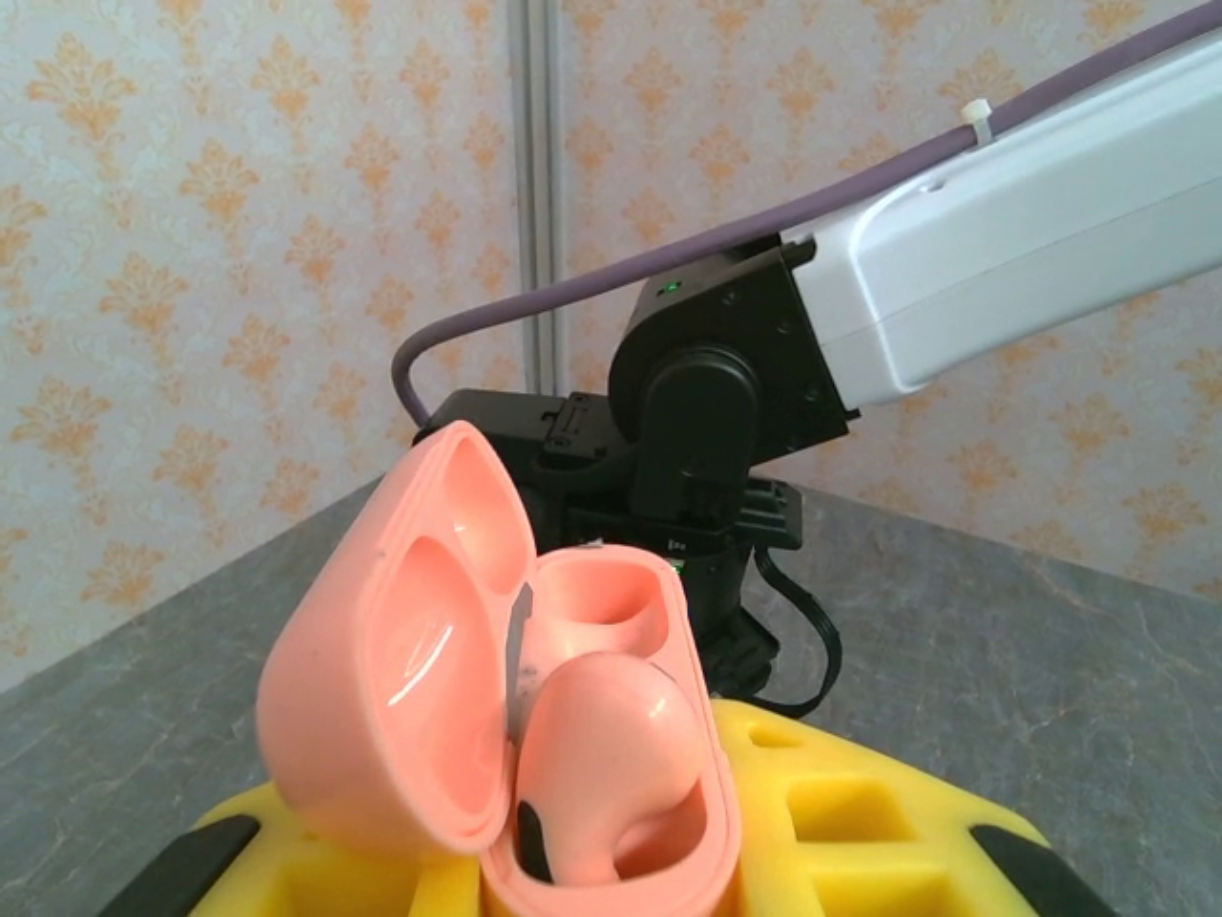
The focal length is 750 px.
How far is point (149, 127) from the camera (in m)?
0.474
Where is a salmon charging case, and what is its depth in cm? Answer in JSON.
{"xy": [384, 705], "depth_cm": 5.1}
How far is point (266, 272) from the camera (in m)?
0.572
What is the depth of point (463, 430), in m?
0.091
